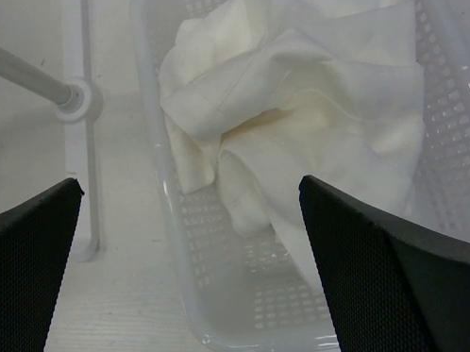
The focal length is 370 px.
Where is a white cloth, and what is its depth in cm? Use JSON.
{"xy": [295, 82], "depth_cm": 29.5}
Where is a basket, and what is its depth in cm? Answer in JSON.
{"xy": [247, 300], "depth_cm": 33.4}
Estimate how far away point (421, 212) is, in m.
0.354
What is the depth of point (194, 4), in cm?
38.9
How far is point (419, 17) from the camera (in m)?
0.317
